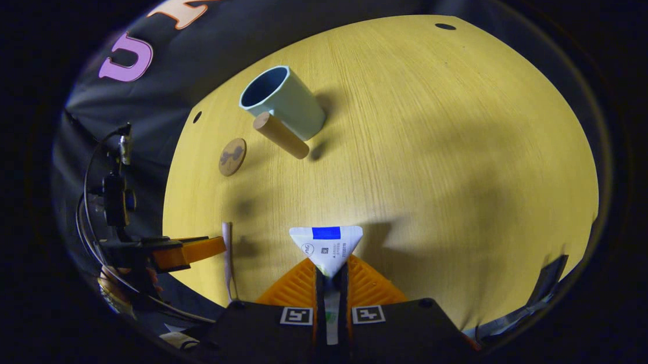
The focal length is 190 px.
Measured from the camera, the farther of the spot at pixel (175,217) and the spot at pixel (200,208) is the spot at pixel (175,217).
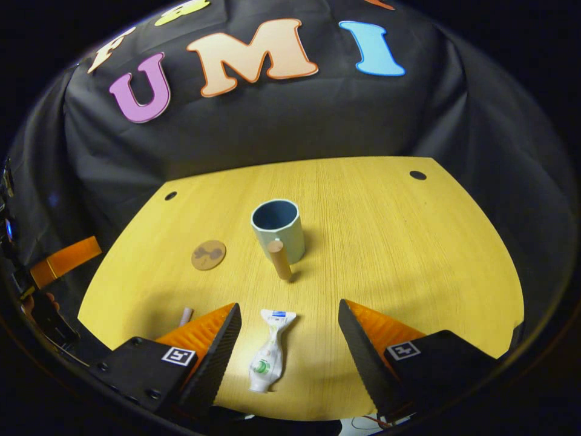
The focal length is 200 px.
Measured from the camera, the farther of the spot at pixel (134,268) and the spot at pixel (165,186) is the spot at pixel (165,186).
